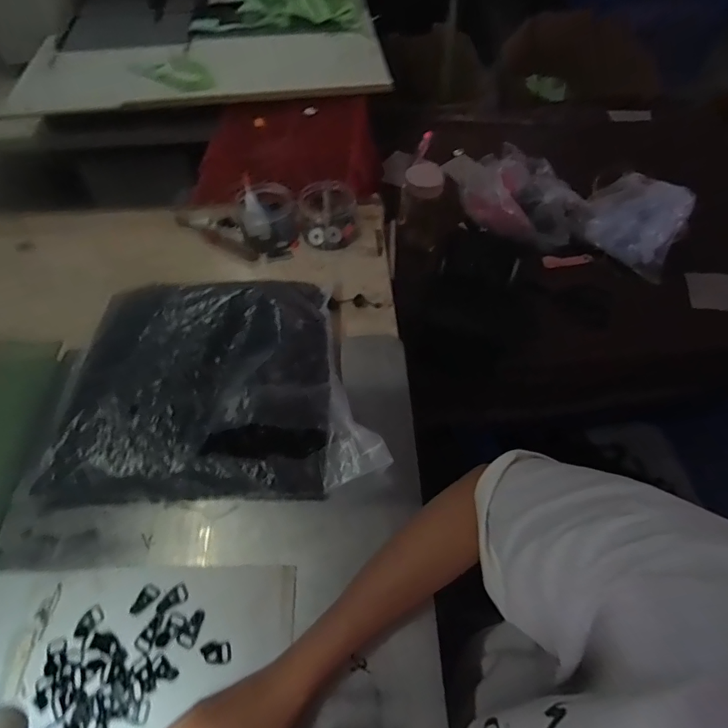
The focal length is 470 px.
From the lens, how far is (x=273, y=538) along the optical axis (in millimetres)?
449

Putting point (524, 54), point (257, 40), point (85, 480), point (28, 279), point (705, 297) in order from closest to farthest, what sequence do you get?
point (85, 480), point (28, 279), point (705, 297), point (257, 40), point (524, 54)

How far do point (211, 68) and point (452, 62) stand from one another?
76.1 cm

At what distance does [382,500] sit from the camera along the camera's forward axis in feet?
1.572

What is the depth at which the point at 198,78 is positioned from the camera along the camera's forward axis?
37.88 inches

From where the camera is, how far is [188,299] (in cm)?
55.1

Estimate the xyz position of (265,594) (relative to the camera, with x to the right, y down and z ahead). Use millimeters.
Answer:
(-87, 203, 418)

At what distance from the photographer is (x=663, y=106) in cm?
115.5

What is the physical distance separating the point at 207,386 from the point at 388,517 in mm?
231

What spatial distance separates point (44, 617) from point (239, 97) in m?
0.894

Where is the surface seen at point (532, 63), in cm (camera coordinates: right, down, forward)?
(54.3, -96.7, 152.8)

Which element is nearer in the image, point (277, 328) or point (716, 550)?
point (716, 550)

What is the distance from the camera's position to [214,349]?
1.712ft

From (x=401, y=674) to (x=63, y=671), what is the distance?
0.275 meters

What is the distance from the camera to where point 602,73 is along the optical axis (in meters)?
1.371

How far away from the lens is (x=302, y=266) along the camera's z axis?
680 millimetres

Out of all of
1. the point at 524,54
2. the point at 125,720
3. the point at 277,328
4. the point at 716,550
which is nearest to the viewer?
the point at 716,550

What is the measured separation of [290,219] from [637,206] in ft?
1.970

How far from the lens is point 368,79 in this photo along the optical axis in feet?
3.064

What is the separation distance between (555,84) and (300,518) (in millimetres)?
1645

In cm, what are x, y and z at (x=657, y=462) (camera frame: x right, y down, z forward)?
(74.6, 25.1, 120.8)

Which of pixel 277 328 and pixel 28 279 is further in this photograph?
pixel 28 279

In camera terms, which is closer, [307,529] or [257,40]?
[307,529]
